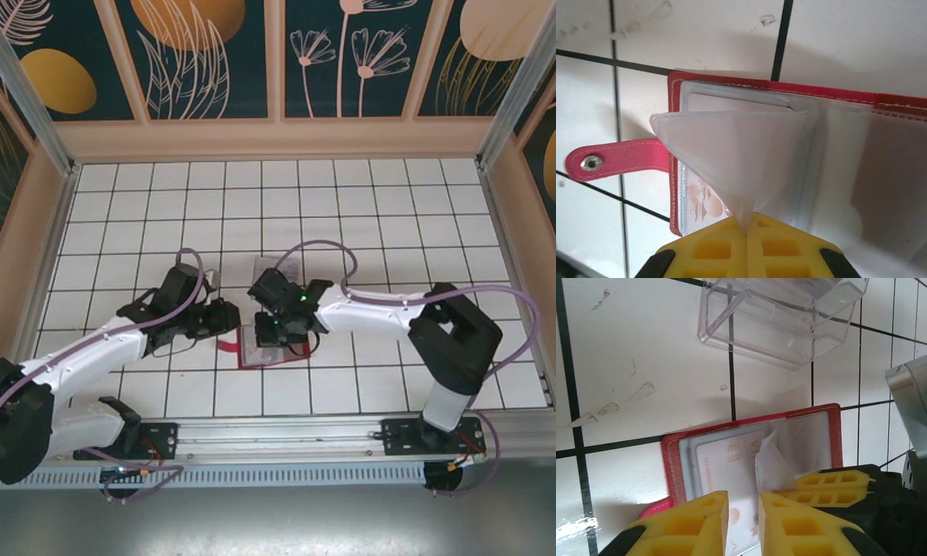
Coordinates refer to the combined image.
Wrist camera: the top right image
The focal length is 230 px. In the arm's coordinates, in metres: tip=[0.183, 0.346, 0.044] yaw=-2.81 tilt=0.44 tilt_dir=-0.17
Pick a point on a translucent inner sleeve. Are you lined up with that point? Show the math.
Translucent inner sleeve: at (735, 150)
Going straight down, the gripper lands at: (766, 194)
Offset right in the picture ~ -0.004 m
Offset up in the picture ~ 0.032 m
Picture right, in the arm's axes = (cos(yaw), sin(yaw)) = (cos(-2.81), sin(-2.81)) = (-0.946, -0.326)
Picture up, in the arm's axes = (-sin(yaw), cos(yaw)) = (0.326, -0.946)
Move = offset right * picture right + offset up * picture up = -0.004 * (-0.946, -0.326) + 0.032 * (0.326, -0.946) = (0.014, -0.029) m
New position = tip + move = (0.183, 0.346) + (0.014, -0.029) = (0.197, 0.317) m
Distance to move = sqrt(0.014**2 + (-0.029)**2) = 0.032 m
Lined up (within 0.02 m)? 0.032 >= 0.02, so no
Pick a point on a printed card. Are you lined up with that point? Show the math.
Printed card: at (700, 204)
Going straight down, the gripper lands at: (766, 194)
Offset right in the picture ~ -0.034 m
Offset up in the picture ~ -0.007 m
Picture right, in the arm's axes = (cos(yaw), sin(yaw)) = (cos(-2.81), sin(-2.81)) = (-0.946, -0.326)
Picture up, in the arm's axes = (-sin(yaw), cos(yaw)) = (0.326, -0.946)
Move = offset right * picture right + offset up * picture up = -0.034 * (-0.946, -0.326) + (-0.007) * (0.326, -0.946) = (0.030, 0.018) m
New position = tip + move = (0.183, 0.346) + (0.030, 0.018) = (0.213, 0.364) m
Distance to move = sqrt(0.030**2 + 0.018**2) = 0.035 m
Lined up (within 0.02 m)? 0.035 >= 0.02, so no
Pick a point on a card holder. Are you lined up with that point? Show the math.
Card holder: at (724, 81)
Going straight down, the gripper lands at: (766, 194)
Offset right in the picture ~ -0.023 m
Offset up in the picture ~ 0.057 m
Picture right, in the arm's axes = (cos(yaw), sin(yaw)) = (cos(-2.81), sin(-2.81)) = (-0.946, -0.326)
Picture up, in the arm's axes = (-sin(yaw), cos(yaw)) = (0.326, -0.946)
Move = offset right * picture right + offset up * picture up = -0.023 * (-0.946, -0.326) + 0.057 * (0.326, -0.946) = (0.040, -0.046) m
New position = tip + move = (0.183, 0.346) + (0.040, -0.046) = (0.223, 0.300) m
Distance to move = sqrt(0.040**2 + (-0.046)**2) = 0.061 m
Lined up (within 0.02 m)? 0.061 >= 0.02, so no
